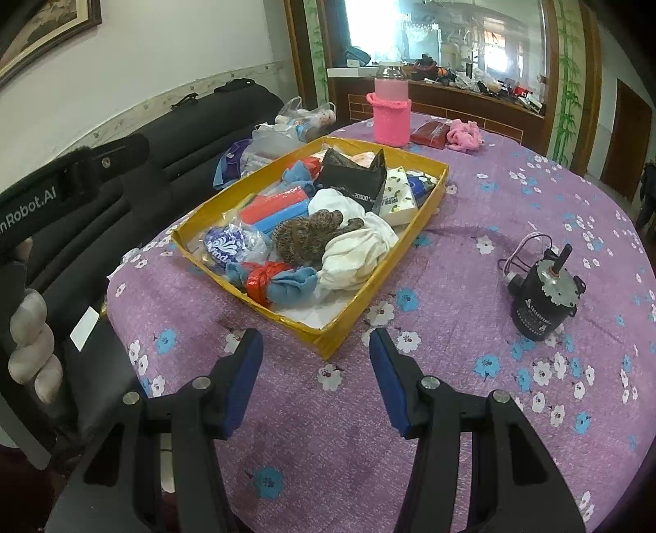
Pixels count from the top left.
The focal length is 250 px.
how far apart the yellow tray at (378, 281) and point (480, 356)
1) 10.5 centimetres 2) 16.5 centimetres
1
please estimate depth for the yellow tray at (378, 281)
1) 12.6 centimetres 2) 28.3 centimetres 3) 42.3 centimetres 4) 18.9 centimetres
4
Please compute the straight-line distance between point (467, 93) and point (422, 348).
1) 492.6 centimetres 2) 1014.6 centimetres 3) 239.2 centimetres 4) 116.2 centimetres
4
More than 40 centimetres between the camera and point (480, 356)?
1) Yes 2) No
2
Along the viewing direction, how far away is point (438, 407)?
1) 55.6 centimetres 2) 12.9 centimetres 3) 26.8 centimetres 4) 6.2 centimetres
4
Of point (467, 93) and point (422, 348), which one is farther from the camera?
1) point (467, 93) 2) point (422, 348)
1
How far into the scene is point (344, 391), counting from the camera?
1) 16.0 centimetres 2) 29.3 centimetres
1
